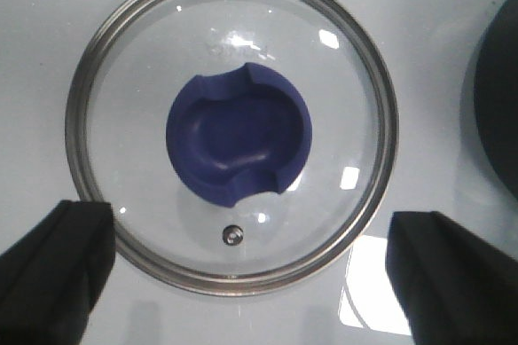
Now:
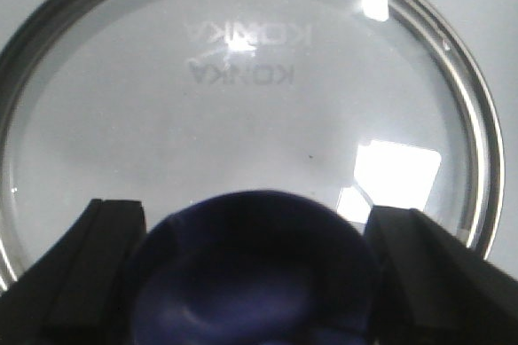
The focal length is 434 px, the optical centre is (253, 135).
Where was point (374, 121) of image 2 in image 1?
[318, 80]
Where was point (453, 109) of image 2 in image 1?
[365, 73]
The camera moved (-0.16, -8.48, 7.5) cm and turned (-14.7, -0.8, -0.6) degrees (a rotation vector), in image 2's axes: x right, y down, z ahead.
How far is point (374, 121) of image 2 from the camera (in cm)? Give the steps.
In image 1: (318, 80)
Lens distortion: small
Without the rotation = (318, 80) rotated by (14.7, 0.8, 0.6) degrees = (330, -39)
Shift in y = -39 − 121 = -160 px
Pixels from centre = -39 − 135 = -174 px
Depth = (focal length × move down − pixels from centre × move ahead) / shift = (434 × (-8.48) − (-174) × 7.5) / (-160) = (-3680.32 − (-1305)) / (-160) = -2375.32 / (-160) = 14.8 cm
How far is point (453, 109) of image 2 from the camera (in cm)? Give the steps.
In image 1: (365, 73)
Lens distortion: small
Without the rotation = (365, 73) rotated by (14.7, 0.8, 0.6) degrees = (381, -47)
Shift in y = -47 − 109 = -156 px
Pixels from centre = -47 − 135 = -182 px
Depth = (focal length × move down − pixels from centre × move ahead) / shift = (434 × (-8.48) − (-182) × 7.5) / (-156) = (-3680.32 − (-1365)) / (-156) = -2315.32 / (-156) = 14.8 cm
